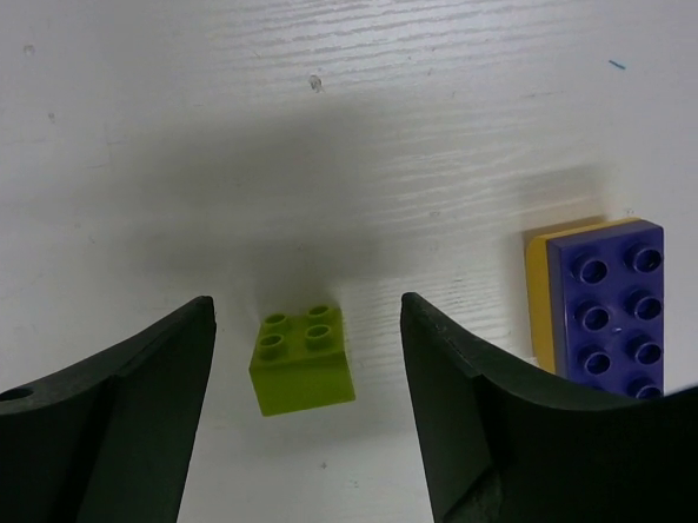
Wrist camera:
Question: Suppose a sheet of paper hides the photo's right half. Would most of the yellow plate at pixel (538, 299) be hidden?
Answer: yes

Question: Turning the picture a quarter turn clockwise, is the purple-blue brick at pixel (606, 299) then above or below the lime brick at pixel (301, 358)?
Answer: below

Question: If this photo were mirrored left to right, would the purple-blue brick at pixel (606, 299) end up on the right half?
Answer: no

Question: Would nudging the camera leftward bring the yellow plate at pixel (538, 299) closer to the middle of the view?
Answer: no

